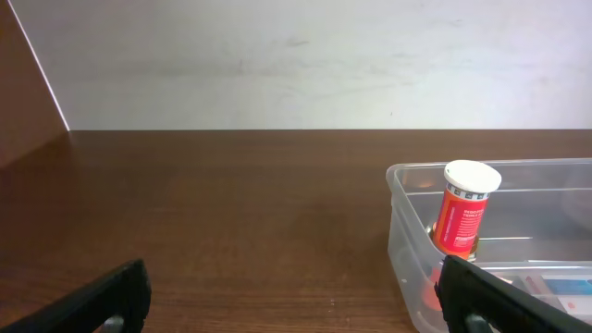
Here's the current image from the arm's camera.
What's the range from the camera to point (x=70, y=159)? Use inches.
21.7
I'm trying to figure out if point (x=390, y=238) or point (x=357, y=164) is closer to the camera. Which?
point (x=390, y=238)
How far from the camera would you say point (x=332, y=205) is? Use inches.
16.1
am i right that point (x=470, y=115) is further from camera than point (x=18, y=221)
Yes
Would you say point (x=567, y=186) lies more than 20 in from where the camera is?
No
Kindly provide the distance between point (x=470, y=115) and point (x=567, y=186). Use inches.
12.8
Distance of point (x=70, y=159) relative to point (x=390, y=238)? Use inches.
22.7
